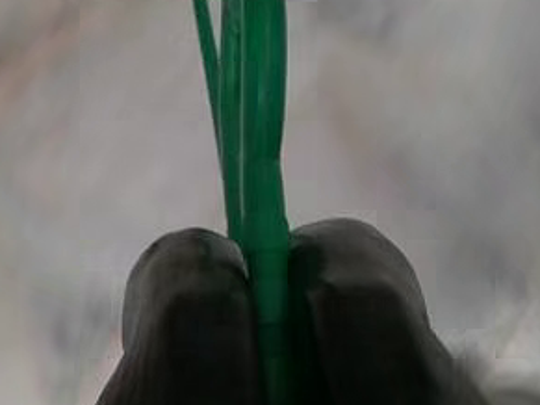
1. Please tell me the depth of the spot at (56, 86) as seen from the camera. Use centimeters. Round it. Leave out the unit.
64
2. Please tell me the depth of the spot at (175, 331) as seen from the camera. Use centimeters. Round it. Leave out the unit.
7
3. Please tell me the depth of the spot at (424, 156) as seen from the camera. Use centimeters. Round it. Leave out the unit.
65
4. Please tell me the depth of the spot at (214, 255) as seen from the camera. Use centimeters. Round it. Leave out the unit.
8
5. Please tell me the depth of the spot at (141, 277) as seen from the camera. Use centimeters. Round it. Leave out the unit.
8
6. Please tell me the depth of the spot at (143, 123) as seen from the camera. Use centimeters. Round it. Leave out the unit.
64
